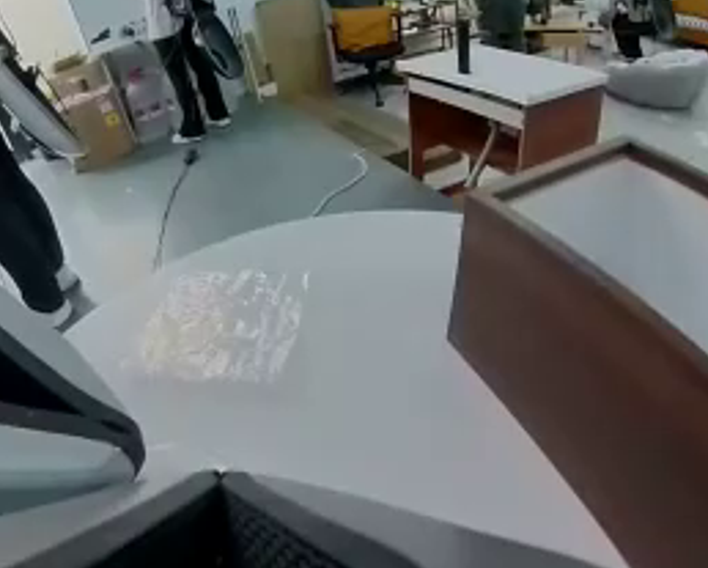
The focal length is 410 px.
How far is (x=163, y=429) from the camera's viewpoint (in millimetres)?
208

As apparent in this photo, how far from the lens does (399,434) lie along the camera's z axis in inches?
8.17

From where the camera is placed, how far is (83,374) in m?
0.106

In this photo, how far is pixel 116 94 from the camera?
2.469 meters

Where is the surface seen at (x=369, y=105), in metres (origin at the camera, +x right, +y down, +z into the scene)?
(0.161, -1.372, 3.130)

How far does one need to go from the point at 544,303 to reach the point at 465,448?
8.1cm

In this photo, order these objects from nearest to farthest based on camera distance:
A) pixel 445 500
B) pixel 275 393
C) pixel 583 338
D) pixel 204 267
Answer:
pixel 583 338 < pixel 445 500 < pixel 275 393 < pixel 204 267

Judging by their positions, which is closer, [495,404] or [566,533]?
[566,533]

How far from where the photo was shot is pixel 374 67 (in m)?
3.516

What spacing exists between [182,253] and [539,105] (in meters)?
1.361

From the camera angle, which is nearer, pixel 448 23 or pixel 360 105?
pixel 360 105

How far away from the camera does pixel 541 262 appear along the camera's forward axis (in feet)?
0.536

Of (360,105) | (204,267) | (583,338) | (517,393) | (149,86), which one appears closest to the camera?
(583,338)

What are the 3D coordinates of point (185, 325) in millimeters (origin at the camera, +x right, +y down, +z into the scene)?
(-116, 30, 271)

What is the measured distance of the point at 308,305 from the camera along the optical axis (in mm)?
280

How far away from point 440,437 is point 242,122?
2.921 m

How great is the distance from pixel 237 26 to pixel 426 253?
135.92 inches

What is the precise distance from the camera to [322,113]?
2.910 meters

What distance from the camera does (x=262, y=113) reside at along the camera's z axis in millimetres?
2792

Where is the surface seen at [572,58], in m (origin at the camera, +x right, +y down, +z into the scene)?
(2.176, -2.064, 3.683)

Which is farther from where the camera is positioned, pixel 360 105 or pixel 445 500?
pixel 360 105

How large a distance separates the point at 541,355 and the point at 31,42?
13.651 ft

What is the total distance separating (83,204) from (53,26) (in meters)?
2.003
